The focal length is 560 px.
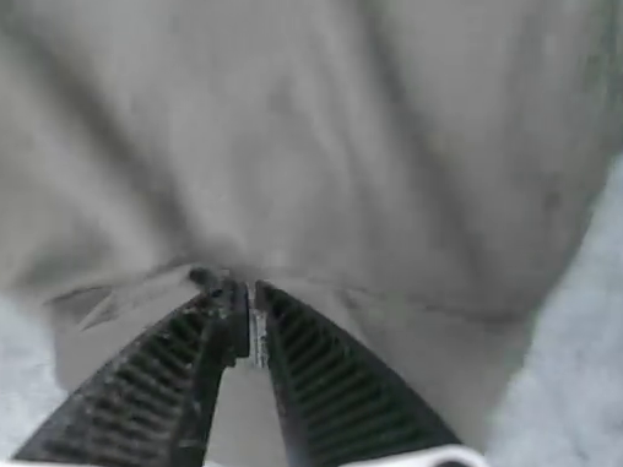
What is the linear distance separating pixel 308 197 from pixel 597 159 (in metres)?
0.076

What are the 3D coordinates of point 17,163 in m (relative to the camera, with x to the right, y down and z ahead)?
(-0.079, -0.019, 0.146)

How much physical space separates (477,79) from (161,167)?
8.5cm

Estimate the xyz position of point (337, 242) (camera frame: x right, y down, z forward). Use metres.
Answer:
(0.007, 0.002, 0.155)

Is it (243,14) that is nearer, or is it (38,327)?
(243,14)

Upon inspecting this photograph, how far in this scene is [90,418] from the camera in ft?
0.285

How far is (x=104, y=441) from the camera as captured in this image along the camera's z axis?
82mm

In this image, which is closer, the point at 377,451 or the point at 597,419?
the point at 377,451

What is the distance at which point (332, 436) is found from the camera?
8.8 cm

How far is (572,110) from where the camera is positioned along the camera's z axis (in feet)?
0.475

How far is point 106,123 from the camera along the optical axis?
0.471 ft

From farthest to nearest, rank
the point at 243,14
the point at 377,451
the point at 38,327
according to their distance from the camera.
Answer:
the point at 38,327
the point at 243,14
the point at 377,451

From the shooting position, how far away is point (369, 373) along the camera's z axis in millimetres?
102

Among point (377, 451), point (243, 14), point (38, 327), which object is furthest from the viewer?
point (38, 327)

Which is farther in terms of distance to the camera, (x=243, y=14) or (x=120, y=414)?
(x=243, y=14)

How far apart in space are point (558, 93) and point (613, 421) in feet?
0.336

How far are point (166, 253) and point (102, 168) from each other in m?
0.029

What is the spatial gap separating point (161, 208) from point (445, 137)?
7.8cm

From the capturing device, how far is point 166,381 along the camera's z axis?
0.096 meters

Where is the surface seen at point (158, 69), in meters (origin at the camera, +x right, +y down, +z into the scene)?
(-0.039, -0.042, 0.140)

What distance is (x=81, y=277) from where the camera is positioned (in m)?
0.157

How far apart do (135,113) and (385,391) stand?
0.095 m

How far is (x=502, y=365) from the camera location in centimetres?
16.8
